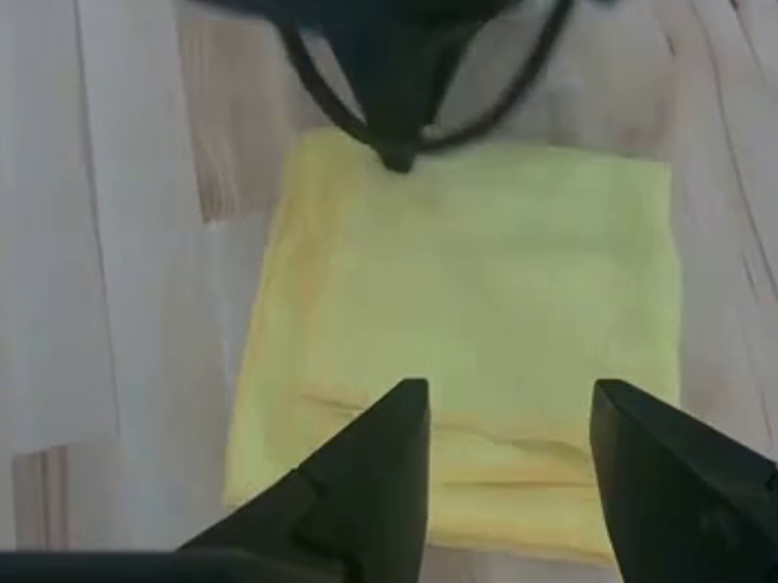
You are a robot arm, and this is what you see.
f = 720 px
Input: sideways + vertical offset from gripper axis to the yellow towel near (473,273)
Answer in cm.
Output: 0.1 cm right, 4.5 cm down
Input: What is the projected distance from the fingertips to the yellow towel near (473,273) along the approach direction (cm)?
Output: 18.4 cm
